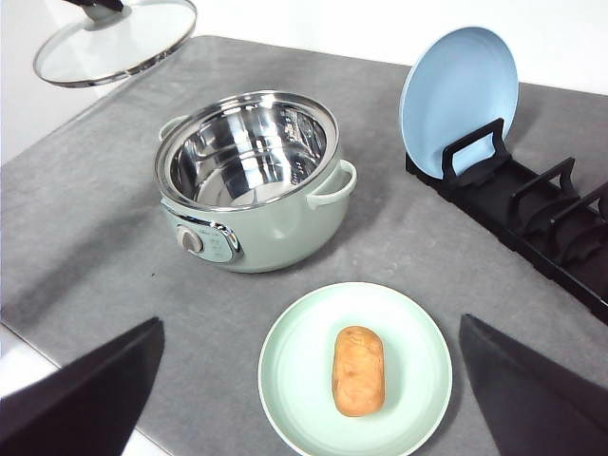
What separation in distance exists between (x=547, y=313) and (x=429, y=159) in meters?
0.249

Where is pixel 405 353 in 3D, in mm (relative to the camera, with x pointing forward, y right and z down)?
(466, 100, 138)

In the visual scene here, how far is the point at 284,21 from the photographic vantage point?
3.177 feet

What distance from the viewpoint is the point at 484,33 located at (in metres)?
0.560

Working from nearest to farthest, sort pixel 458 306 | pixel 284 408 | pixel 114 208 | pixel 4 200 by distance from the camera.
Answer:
pixel 284 408 → pixel 458 306 → pixel 114 208 → pixel 4 200

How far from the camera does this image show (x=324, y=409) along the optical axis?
0.439 m

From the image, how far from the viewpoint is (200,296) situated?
0.562 meters

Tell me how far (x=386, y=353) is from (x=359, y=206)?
23.4 centimetres

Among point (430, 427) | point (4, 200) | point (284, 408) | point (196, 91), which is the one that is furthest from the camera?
point (196, 91)

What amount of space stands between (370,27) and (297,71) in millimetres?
171

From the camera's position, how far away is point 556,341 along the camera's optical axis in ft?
1.508

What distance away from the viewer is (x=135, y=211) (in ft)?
2.271

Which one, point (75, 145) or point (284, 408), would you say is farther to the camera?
point (75, 145)

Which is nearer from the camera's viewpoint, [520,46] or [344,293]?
[344,293]

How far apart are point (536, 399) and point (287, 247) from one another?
43.7cm

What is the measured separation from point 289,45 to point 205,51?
209 millimetres

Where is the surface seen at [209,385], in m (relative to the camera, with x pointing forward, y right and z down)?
(0.481, -0.115, 0.177)

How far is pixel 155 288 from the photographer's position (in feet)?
1.910

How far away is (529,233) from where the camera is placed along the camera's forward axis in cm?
53.5

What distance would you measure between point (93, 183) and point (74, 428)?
0.764 metres

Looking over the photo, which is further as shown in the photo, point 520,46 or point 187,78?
point 187,78

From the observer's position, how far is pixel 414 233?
23.00 inches

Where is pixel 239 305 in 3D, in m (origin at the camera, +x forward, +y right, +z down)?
(0.545, -0.092, 0.100)
